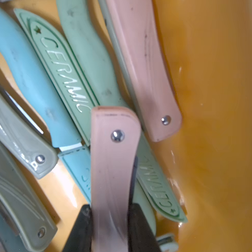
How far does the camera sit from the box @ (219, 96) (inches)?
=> Approximately 3.5 inches.
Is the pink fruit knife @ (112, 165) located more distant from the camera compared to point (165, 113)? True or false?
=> False.
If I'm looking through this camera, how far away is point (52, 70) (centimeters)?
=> Approximately 9.9 centimeters.
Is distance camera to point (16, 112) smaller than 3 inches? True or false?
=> False.
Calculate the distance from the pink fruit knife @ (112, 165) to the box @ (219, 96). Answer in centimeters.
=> Approximately 5.9 centimeters.
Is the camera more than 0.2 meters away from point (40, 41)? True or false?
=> False.
